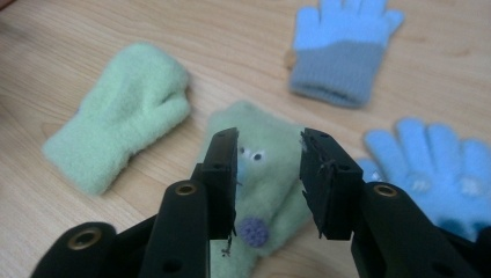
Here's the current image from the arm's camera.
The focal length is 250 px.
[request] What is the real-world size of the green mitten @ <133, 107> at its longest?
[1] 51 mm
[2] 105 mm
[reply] 2
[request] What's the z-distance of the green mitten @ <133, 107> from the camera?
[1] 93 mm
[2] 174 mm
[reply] 2
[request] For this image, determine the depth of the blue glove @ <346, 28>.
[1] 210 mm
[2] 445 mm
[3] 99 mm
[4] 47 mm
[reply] 1
